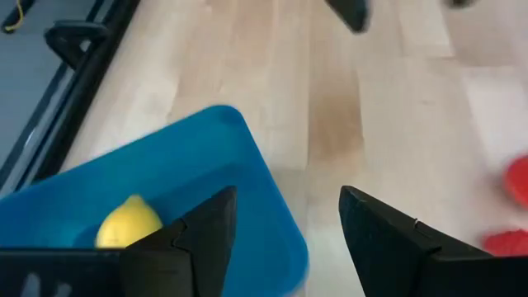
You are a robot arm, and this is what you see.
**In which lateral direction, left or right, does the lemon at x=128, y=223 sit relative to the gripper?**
left

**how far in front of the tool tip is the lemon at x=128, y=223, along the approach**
2.2 inches

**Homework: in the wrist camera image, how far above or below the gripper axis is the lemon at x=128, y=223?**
2.1 inches down

